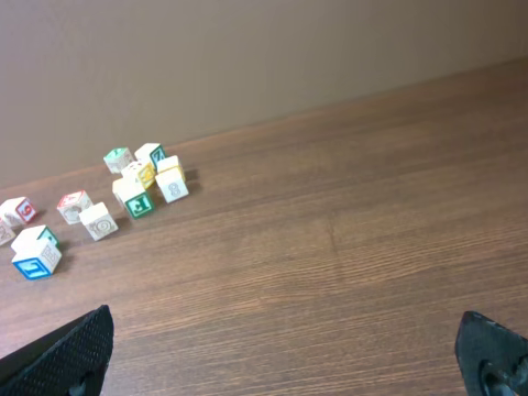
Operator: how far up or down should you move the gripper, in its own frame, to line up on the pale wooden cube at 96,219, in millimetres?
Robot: Move the gripper 127 millimetres down.
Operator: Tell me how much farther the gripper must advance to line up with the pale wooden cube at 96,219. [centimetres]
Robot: Around 29.9 centimetres forward.
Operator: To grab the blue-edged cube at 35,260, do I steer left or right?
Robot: Left, as far as I can tell.
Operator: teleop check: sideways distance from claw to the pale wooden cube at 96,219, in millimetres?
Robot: It's 225 millimetres to the left.
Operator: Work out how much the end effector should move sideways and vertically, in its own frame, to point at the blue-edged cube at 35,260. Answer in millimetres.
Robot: Shift 272 millimetres to the left and 150 millimetres down.
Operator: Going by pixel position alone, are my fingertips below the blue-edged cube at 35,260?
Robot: Yes.
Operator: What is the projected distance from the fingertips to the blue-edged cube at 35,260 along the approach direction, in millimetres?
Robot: Still 247 millimetres.
